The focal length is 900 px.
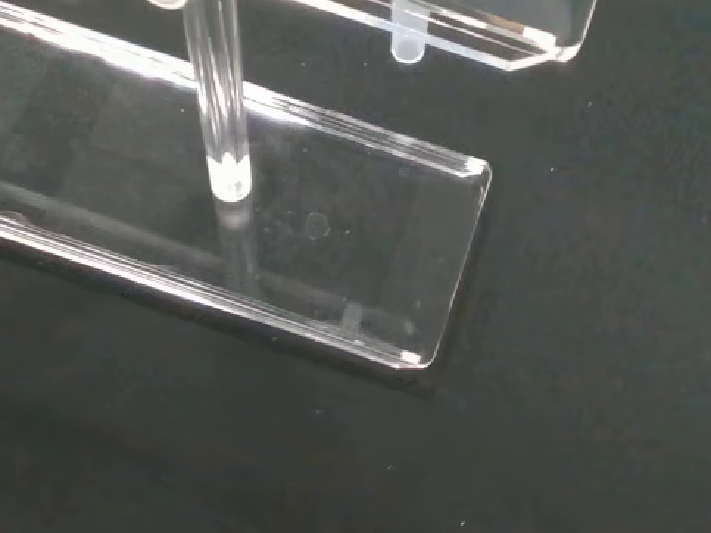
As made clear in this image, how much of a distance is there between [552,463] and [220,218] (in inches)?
6.40

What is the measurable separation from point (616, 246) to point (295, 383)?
5.77 inches

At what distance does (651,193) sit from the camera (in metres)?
0.387

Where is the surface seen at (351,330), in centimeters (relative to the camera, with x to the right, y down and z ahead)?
(-0.2, 2.5, 35.1)

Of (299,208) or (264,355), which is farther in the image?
(299,208)

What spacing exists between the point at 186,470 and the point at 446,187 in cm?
15.6

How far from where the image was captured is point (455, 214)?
375 millimetres

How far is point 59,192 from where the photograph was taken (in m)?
0.367

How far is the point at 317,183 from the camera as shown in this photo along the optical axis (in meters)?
0.377

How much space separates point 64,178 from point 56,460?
0.114 m

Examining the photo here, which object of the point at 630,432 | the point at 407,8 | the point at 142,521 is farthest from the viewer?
the point at 630,432

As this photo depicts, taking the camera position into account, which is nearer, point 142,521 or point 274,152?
point 142,521

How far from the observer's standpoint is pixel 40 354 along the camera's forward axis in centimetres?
33.9

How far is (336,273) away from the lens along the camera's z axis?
36.0 centimetres

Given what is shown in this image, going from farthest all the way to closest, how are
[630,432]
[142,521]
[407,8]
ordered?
1. [630,432]
2. [142,521]
3. [407,8]

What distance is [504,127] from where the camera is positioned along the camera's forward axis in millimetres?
396

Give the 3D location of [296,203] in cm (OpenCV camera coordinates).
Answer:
(-2.4, -2.6, 37.2)

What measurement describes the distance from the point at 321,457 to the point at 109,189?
139mm

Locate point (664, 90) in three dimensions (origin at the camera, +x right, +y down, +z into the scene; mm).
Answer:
(140, -80, 410)

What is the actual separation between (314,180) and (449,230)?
6.0 cm

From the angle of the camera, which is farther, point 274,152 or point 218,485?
point 274,152

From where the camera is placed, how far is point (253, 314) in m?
0.351

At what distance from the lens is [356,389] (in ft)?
1.121
